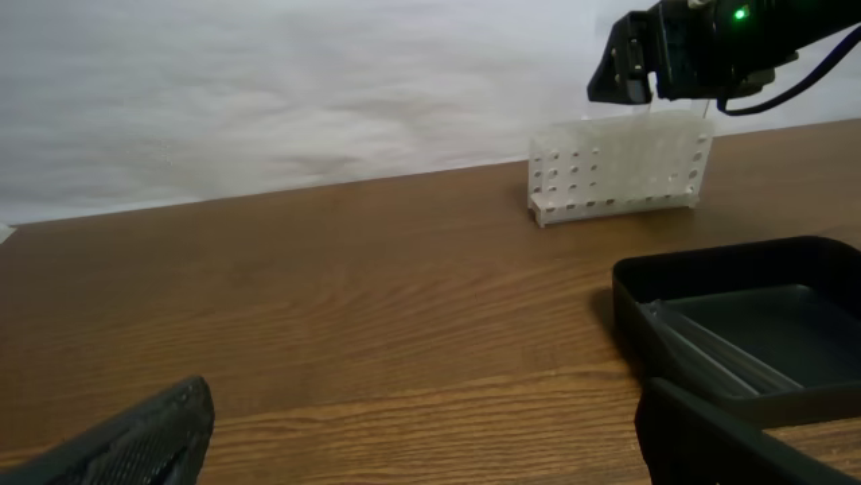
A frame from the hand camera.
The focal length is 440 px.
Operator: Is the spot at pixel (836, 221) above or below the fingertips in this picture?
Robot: above
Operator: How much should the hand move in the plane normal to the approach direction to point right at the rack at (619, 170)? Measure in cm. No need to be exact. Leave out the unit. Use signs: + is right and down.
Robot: (20, 6)
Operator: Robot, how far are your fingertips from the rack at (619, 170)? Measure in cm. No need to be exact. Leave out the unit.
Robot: 43
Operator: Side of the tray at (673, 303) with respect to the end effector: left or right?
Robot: right
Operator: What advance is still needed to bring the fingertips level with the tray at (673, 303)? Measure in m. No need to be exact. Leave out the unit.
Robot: 0.22
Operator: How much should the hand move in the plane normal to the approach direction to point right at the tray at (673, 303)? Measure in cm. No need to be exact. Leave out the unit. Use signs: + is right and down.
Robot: (19, 12)
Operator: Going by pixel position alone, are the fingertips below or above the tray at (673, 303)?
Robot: below
